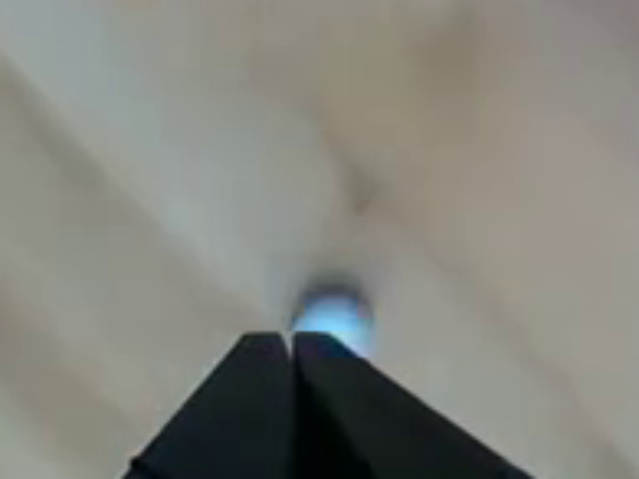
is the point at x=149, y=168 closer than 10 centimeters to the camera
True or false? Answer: False
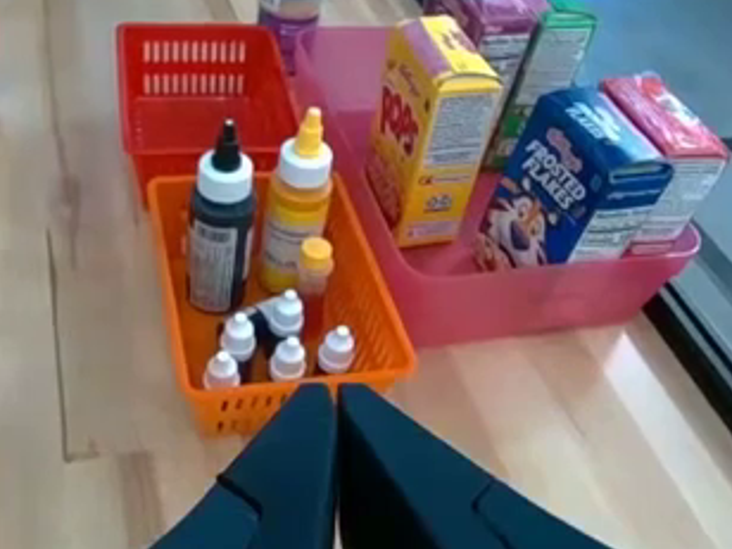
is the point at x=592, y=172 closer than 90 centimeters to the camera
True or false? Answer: True
